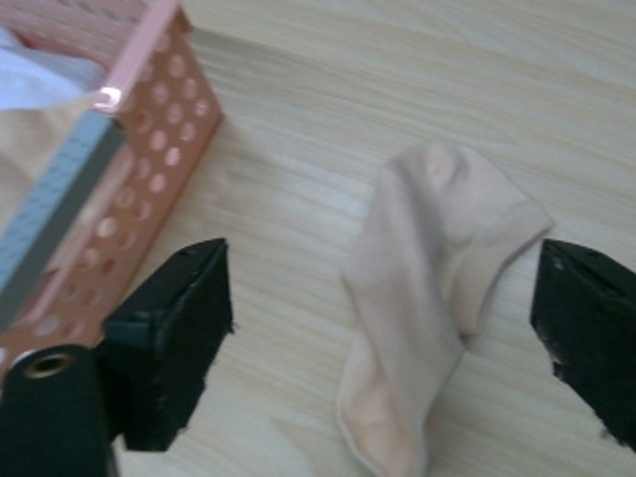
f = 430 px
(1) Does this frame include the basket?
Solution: Yep
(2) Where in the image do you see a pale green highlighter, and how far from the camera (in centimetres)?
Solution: I don't see any pale green highlighter in this image.
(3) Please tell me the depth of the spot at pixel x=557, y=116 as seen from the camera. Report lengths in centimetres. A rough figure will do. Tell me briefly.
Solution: Maybe 22cm.
